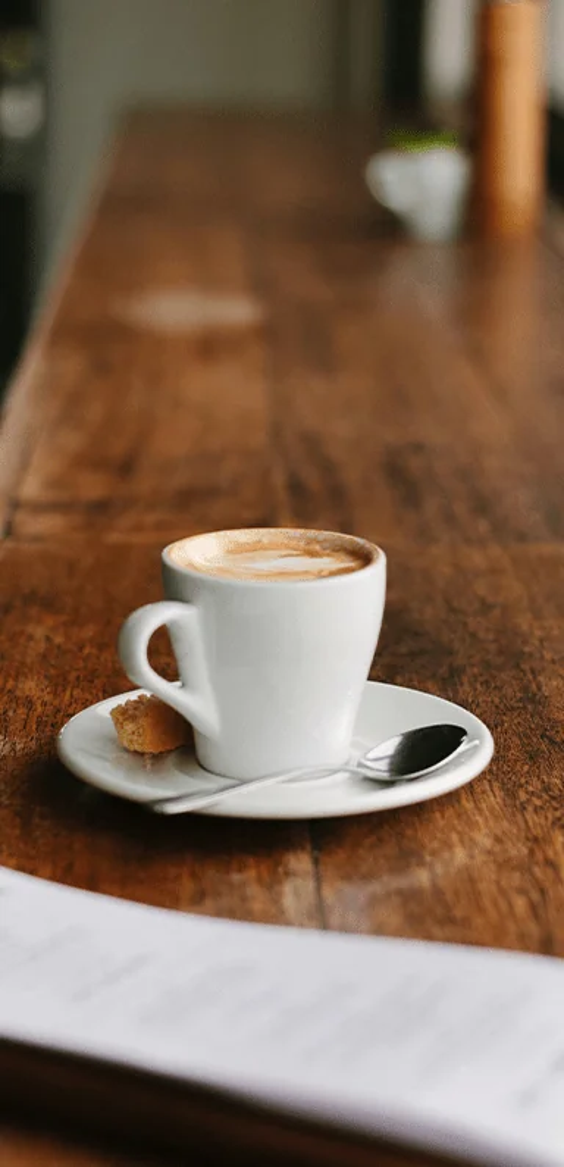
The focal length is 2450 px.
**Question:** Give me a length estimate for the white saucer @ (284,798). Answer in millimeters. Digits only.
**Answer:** 146

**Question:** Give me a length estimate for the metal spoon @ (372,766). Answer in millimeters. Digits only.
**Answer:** 115

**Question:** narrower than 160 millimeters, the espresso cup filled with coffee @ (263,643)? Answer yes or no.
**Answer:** Yes.

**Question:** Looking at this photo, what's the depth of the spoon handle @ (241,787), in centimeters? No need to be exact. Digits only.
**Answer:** 81

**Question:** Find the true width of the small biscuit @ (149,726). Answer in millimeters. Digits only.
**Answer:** 28

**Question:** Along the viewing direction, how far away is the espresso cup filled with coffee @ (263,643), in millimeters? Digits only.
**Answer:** 833

